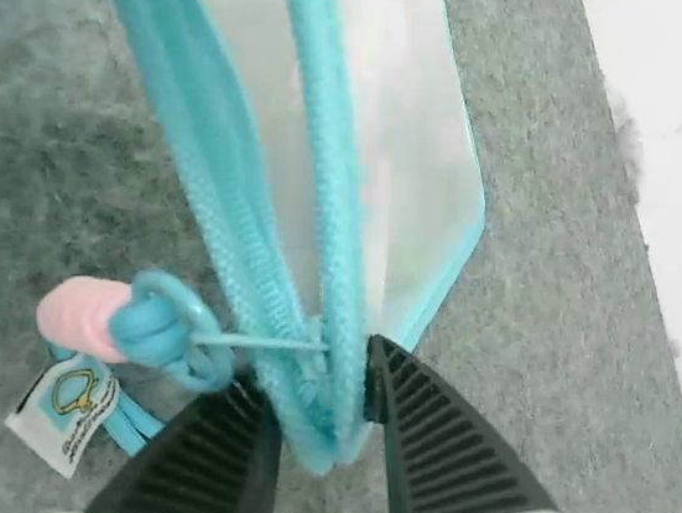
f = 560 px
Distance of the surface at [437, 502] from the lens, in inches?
Roughly 3.3 in from the viewpoint.
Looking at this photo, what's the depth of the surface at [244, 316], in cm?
It's about 10.9 cm away.
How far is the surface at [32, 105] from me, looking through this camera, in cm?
Looks like 17.5 cm.
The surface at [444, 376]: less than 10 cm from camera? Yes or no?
no
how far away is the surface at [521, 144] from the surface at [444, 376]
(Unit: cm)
roughly 15.4 cm
